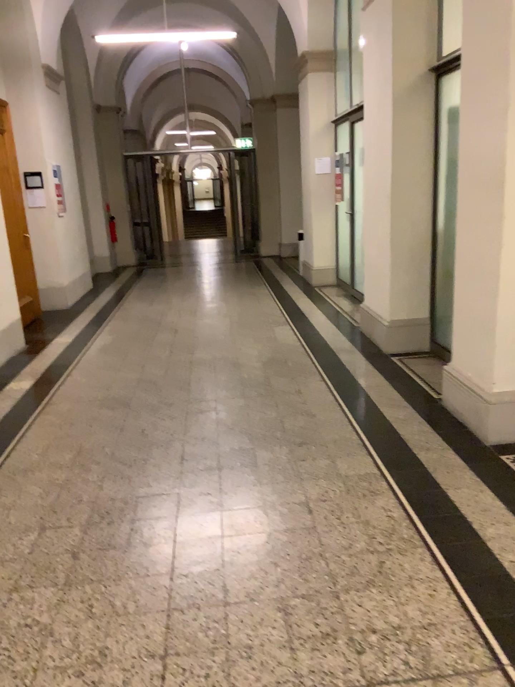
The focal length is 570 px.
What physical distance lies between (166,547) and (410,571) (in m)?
0.97

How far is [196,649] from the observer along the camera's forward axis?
1.83 meters

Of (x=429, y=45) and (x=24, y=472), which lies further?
(x=429, y=45)

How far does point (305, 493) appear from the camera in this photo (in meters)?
2.70

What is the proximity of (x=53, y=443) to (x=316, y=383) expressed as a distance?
5.99ft

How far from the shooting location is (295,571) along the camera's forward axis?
85.3 inches

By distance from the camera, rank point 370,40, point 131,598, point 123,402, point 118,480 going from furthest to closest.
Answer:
1. point 370,40
2. point 123,402
3. point 118,480
4. point 131,598

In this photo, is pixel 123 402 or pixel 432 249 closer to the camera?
pixel 123 402

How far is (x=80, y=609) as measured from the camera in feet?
6.67

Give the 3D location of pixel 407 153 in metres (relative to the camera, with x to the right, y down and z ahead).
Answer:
(1.18, -1.42, 4.43)

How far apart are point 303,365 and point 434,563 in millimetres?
2499

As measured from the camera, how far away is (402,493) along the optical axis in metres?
2.64

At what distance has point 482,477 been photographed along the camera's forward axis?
108 inches

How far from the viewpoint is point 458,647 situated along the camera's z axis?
177cm

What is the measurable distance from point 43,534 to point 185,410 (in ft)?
4.63

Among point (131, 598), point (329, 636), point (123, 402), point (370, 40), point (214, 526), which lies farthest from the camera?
point (370, 40)

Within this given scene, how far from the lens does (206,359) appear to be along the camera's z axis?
4824mm

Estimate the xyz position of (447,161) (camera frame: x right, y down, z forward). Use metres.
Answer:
(1.45, -1.33, 4.33)

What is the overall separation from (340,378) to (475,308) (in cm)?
127

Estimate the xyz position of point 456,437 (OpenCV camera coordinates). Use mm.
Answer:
(1108, 563, 3168)

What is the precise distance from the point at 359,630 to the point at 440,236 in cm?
340

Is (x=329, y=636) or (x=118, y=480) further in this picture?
(x=118, y=480)

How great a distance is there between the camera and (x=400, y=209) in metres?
4.55
